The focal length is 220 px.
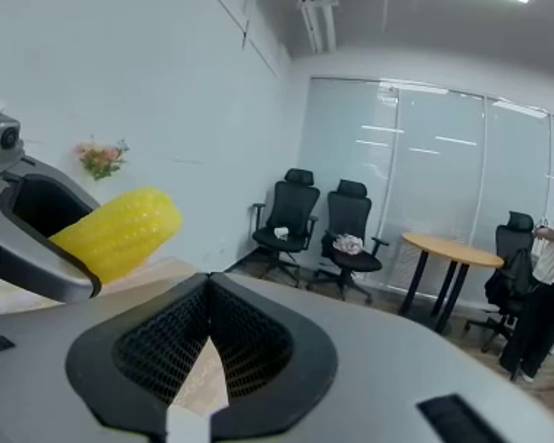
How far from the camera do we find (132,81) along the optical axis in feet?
2.102

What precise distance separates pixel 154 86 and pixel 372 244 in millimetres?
2627

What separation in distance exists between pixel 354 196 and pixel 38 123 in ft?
8.422

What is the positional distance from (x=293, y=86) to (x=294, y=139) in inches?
26.94

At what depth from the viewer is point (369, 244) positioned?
8.640 ft

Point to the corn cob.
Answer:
(120,231)

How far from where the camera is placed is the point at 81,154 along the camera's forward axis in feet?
1.768

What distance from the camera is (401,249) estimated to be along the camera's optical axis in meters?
2.556

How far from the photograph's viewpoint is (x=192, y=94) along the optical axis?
1.008m

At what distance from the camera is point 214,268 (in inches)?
73.53

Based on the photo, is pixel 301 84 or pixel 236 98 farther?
pixel 301 84

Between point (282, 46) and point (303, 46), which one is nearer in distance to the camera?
point (282, 46)

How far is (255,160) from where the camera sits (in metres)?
2.050

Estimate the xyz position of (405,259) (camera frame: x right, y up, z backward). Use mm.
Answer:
(1480, -477, -2565)

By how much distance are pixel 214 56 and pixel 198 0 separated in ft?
1.164

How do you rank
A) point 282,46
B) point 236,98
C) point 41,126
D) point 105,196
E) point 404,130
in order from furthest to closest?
point 404,130, point 282,46, point 236,98, point 105,196, point 41,126

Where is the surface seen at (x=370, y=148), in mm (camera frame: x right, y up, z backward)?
(1090, 774, -2427)

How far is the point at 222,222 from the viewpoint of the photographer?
1.782 metres
